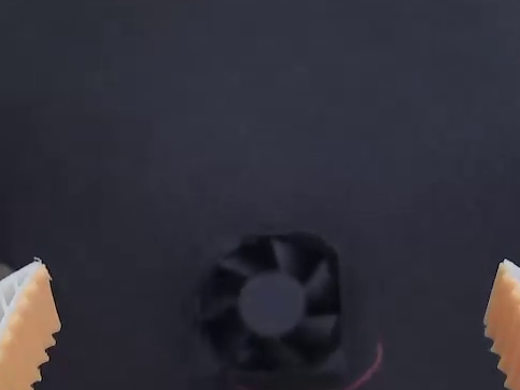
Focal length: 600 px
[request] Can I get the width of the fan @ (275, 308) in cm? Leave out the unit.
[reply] 9.1
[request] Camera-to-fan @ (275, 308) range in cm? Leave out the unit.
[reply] 36.9
